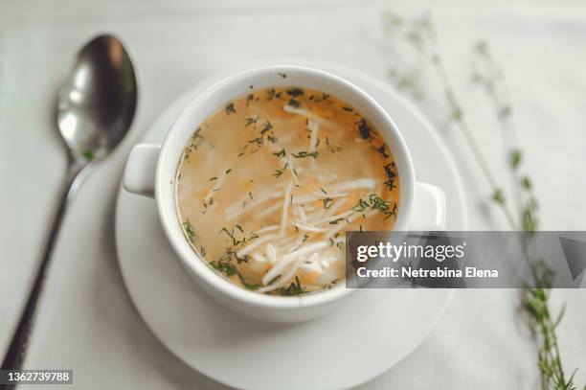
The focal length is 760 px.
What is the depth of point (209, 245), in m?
0.334
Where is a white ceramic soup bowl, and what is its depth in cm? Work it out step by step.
Location: (167, 161)
Endpoints: (126, 190), (437, 187)
Size in the image = √((437 - 126)² + (190 - 187)²) = 311 px
Physical size ≈ 13.3 cm
Distance = focal length · physical size / size in the image = 760 · 13.3 / 311 = 32.5 cm
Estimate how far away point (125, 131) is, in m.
0.399
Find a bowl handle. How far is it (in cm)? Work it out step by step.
Location: (142, 170)
Endpoints: (136, 194), (146, 144)
Size in the image = √((146 - 136)² + (194 - 144)²) = 51 px
Physical size ≈ 2.2 cm
Distance = focal length · physical size / size in the image = 760 · 2.2 / 51 = 32.8 cm
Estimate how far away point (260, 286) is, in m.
0.326
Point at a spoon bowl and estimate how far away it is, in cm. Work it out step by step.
Location: (98, 100)
Endpoints: (82, 161), (111, 35)
Size in the image = √((111 - 82)² + (161 - 35)²) = 129 px
Physical size ≈ 6.8 cm
Distance = focal length · physical size / size in the image = 760 · 6.8 / 129 = 40.1 cm
